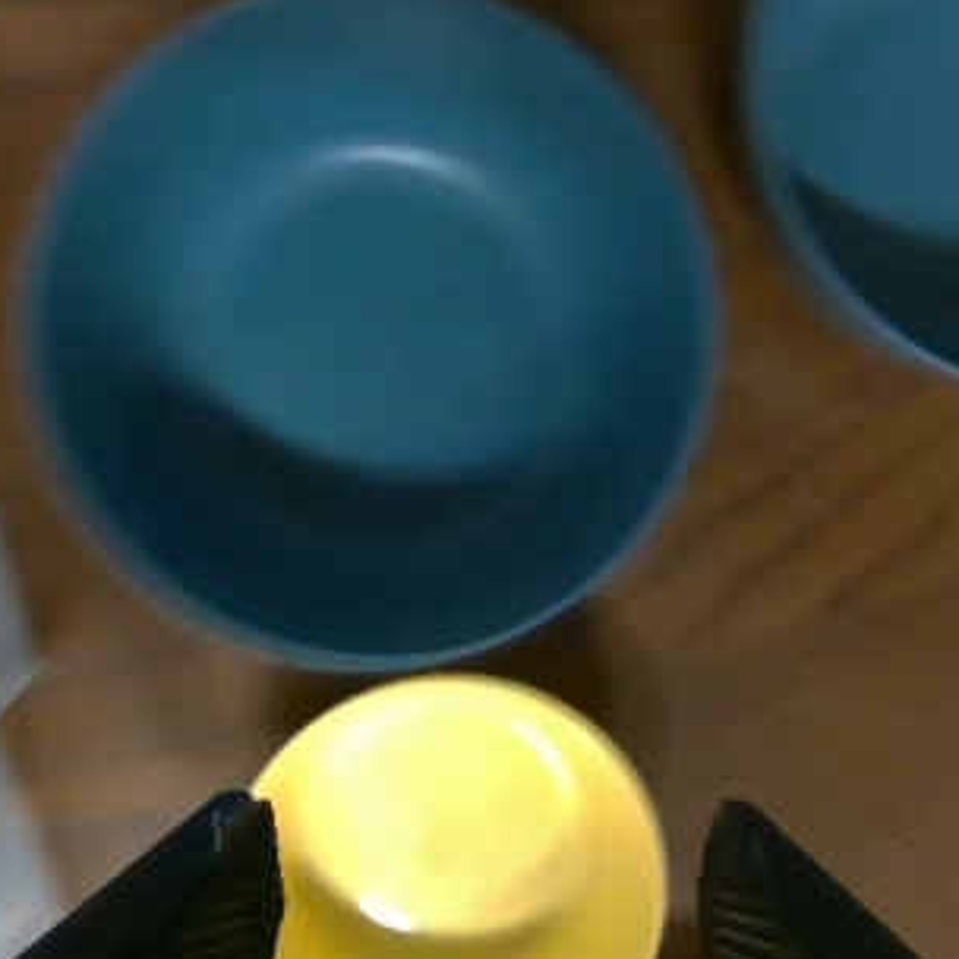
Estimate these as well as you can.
The blue bowl at (370, 285) is roughly 6.7 inches across.
The straight-line distance between the blue bowl at (370, 285) and the round yellow bowl at (468, 831) is 6.8 inches.
